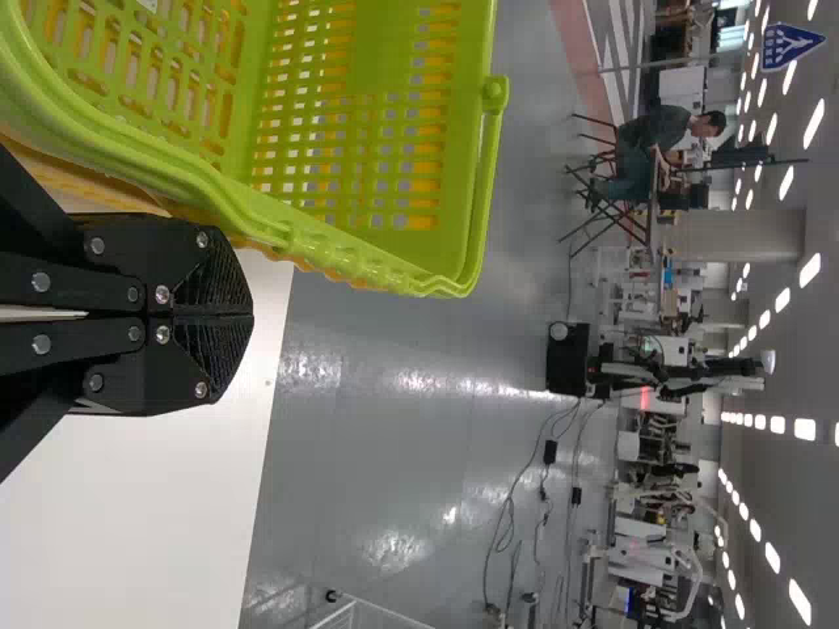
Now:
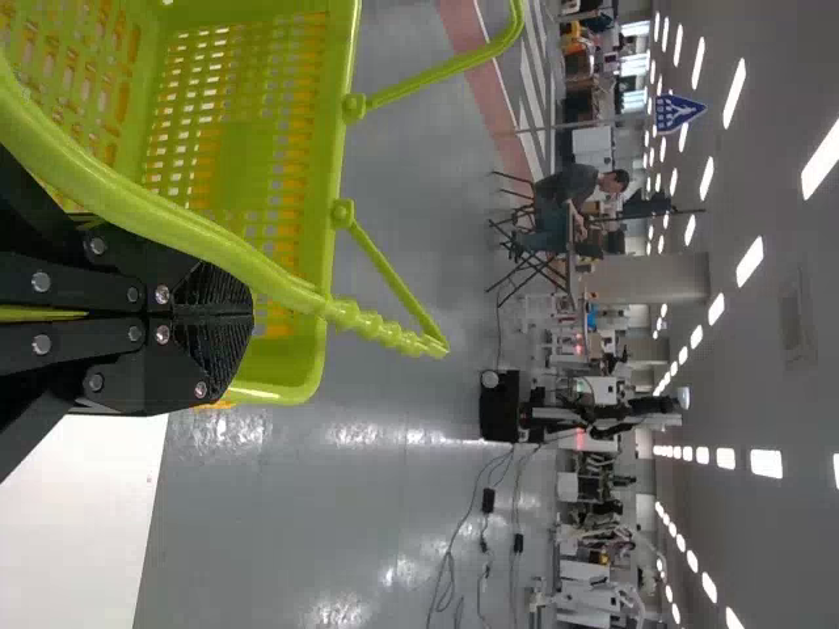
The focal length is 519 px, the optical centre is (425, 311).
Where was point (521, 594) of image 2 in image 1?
[576, 544]
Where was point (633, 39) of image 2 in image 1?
out of view
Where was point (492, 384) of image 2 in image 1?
[560, 336]
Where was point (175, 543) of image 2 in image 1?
hidden
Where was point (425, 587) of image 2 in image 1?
[486, 528]
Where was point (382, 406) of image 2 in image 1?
[452, 351]
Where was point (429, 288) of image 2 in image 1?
[503, 235]
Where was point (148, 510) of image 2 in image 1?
[270, 415]
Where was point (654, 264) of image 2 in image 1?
[740, 220]
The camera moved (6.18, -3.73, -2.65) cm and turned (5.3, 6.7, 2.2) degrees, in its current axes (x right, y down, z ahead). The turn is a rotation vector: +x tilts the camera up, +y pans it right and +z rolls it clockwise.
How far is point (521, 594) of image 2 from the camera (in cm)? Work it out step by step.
In image 1: (576, 544)
Lens distortion: small
Without the rotation = (576, 544) rotated by (-5.3, -6.7, -2.2) degrees = (527, 592)
Disparity in x = 527 − 521 = 6 px, too small to triangulate
Depth by eye ≈ 584.8 cm
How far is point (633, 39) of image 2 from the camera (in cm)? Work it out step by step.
In image 1: out of view, so can't triangulate
Depth by eye ≈ 871.0 cm
